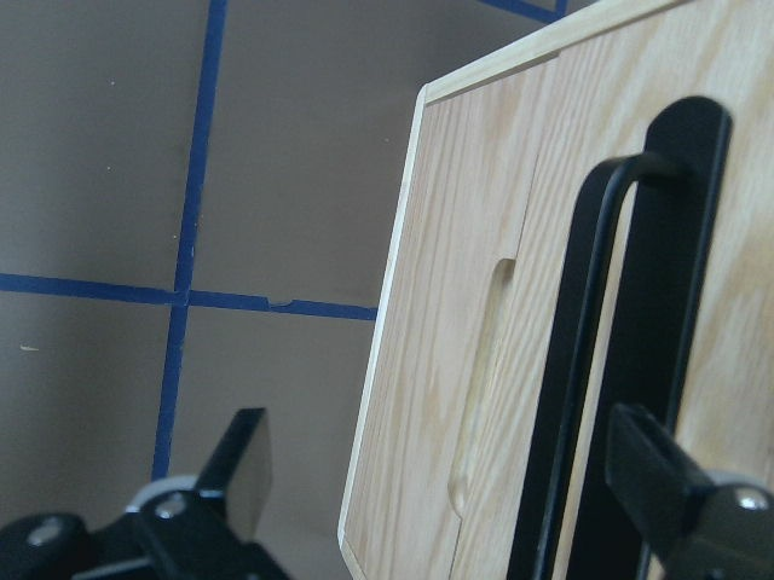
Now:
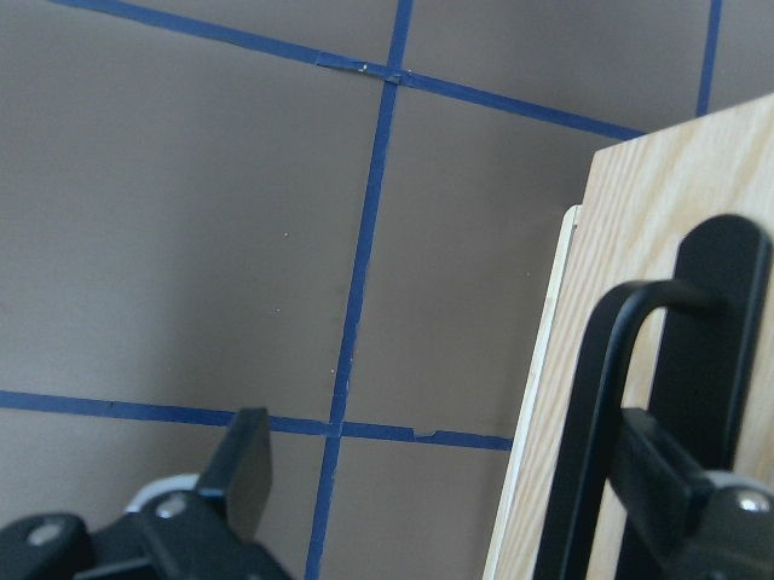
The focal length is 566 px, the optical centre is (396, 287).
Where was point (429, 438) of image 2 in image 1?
[285, 307]
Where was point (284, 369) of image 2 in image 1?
[120, 233]
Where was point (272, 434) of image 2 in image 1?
[110, 303]
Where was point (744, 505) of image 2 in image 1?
on the gripper
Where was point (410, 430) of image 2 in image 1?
[264, 300]
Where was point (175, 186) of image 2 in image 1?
out of view
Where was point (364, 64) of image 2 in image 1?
out of view
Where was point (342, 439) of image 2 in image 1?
[190, 308]
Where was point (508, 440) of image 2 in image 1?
[371, 310]
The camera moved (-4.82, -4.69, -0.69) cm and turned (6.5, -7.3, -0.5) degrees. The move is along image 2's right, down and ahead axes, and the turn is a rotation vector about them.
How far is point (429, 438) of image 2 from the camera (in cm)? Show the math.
Match in image 1: (285, 307)
Lens distortion: small
Without the rotation = (285, 307) rotated by (-6.5, 7.3, 0.5) degrees = (357, 370)
Parallax in x = 357 - 429 = -72 px
Pixels from centre = 357 - 396 = -39 px
Depth = (focal length * move right - pixels from centre * move ahead) / parallax = (566 * (-4.82) - (-39) * (-0.69)) / (-72) = (-2728.12 - 26.91) / (-72) = -2755.03 / (-72) = 38.3 cm
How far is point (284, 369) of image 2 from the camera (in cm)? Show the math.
Match in image 1: (120, 233)
Lens distortion: small
Without the rotation = (120, 233) rotated by (-6.5, 7.3, 0.5) degrees = (206, 297)
Parallax in x = 206 - 284 = -78 px
Pixels from centre = 206 - 396 = -190 px
Depth = (focal length * move right - pixels from centre * move ahead) / parallax = (566 * (-4.82) - (-190) * (-0.69)) / (-78) = (-2728.12 - 131.1) / (-78) = -2859.22 / (-78) = 36.7 cm
